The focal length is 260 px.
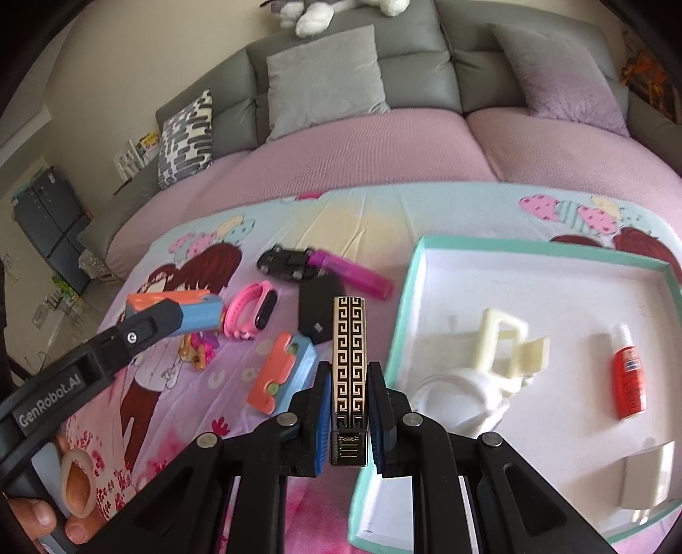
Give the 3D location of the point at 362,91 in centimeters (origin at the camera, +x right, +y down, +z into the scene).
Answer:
(5.0, -61.2, 58.5)

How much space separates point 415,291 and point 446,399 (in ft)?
0.294

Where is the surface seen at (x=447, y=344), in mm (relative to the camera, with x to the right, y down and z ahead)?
(75, 32, 182)

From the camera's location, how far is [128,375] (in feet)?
0.863

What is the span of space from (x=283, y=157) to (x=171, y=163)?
72.9cm

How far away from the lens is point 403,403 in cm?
9.2

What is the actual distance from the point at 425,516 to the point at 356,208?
32.6 centimetres

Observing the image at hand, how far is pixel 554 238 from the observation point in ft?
0.651

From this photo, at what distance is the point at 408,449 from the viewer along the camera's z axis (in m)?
0.072

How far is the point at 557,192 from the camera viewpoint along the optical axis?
245mm

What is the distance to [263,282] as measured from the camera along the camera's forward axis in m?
0.259

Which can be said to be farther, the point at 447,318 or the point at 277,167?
the point at 277,167

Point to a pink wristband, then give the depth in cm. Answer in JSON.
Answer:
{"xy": [253, 316], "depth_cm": 23.8}

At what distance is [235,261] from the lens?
1.070ft

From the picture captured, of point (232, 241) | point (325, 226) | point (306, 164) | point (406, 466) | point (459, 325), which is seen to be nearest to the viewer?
point (406, 466)

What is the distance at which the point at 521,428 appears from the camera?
0.127m

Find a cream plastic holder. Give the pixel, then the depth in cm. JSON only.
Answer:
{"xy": [503, 345], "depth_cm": 14.2}

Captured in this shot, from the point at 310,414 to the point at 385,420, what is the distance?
2.5cm

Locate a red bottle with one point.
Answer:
(628,379)

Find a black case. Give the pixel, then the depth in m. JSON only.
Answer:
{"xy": [317, 311], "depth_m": 0.209}

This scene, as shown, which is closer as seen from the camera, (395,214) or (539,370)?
(539,370)

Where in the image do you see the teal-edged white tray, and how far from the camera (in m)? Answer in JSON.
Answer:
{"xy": [410, 277], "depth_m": 0.195}

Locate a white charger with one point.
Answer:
(648,482)
